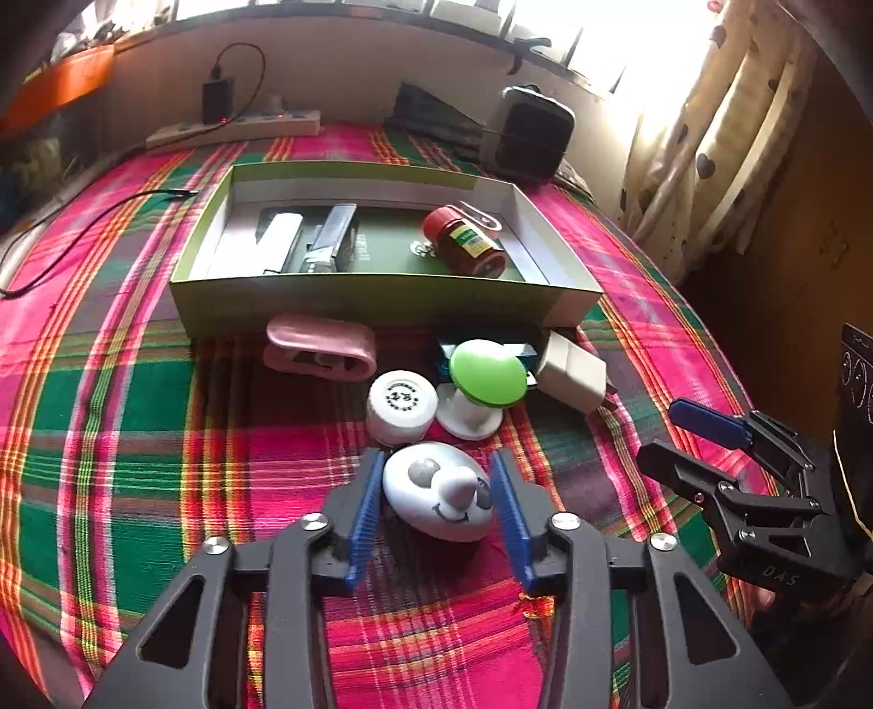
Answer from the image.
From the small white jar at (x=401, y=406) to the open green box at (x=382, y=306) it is 5 centimetres.
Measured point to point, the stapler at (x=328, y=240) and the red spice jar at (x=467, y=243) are 8 centimetres apart.
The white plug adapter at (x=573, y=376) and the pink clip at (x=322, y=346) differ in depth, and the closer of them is the pink clip.
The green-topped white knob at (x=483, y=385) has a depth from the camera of 13 centimetres.
